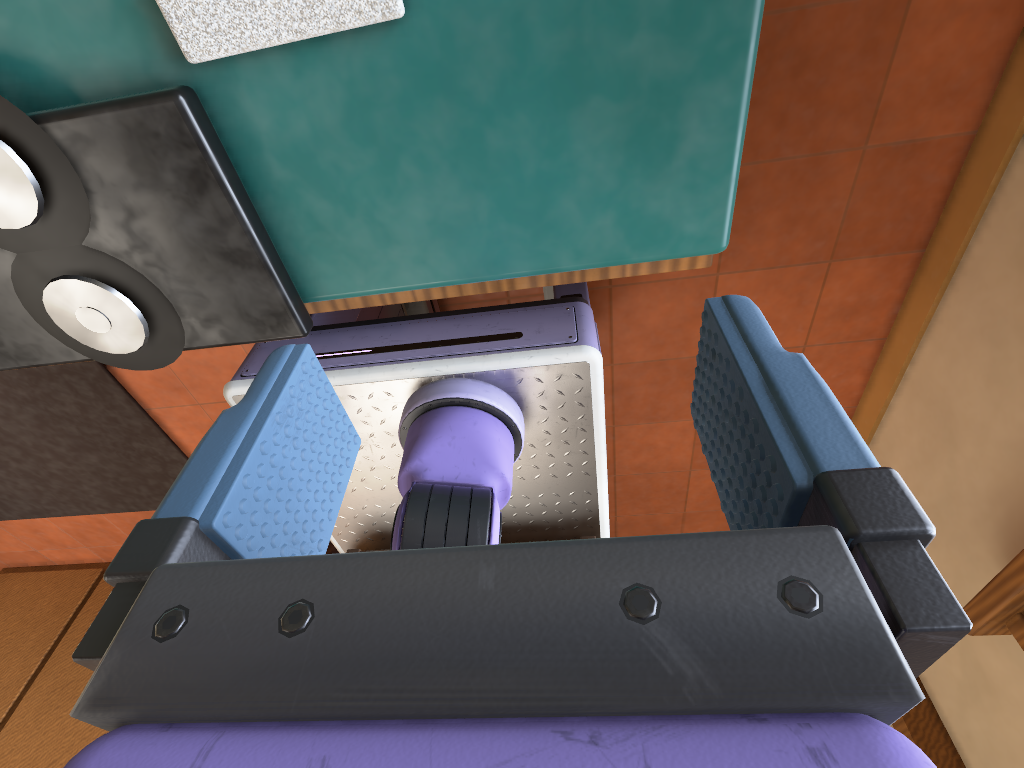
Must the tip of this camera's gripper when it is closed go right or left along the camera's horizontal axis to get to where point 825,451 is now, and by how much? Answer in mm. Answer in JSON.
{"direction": "right", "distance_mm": 49}

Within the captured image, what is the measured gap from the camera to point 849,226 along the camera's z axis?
1527 millimetres

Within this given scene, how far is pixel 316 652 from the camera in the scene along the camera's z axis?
0.060 metres

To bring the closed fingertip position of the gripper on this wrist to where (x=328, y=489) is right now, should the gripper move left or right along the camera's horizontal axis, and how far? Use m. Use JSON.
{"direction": "left", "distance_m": 0.046}

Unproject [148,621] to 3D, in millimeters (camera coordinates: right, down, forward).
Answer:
(-49, 32, 67)

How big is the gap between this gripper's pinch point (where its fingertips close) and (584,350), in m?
0.562

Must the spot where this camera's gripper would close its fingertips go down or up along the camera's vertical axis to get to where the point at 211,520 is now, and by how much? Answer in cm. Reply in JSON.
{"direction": "down", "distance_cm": 2.5}

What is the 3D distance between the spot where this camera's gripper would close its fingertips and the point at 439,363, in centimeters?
58.7

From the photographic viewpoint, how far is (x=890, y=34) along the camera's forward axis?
3.947ft

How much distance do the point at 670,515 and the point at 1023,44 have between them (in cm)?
209.3

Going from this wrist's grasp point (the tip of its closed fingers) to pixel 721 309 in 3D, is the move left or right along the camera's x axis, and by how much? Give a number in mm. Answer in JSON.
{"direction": "right", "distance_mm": 46}

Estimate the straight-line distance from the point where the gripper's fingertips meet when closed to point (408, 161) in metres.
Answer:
0.492

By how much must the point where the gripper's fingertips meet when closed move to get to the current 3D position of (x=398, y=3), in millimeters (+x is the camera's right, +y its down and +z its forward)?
(-100, -336, 311)

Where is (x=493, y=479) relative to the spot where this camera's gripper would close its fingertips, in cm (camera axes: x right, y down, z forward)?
(-2.4, 12.8, 52.8)

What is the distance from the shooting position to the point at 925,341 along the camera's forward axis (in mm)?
1639

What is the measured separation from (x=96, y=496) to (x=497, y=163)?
10.096 feet

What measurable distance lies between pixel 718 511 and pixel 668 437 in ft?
2.202

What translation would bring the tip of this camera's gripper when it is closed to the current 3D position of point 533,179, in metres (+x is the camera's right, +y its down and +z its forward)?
(0.024, -0.226, 0.423)

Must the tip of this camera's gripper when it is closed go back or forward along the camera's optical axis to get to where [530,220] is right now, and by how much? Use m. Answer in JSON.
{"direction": "forward", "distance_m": 0.455}

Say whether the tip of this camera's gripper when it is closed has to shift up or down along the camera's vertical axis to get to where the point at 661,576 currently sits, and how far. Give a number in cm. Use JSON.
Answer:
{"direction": "down", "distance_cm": 2.5}
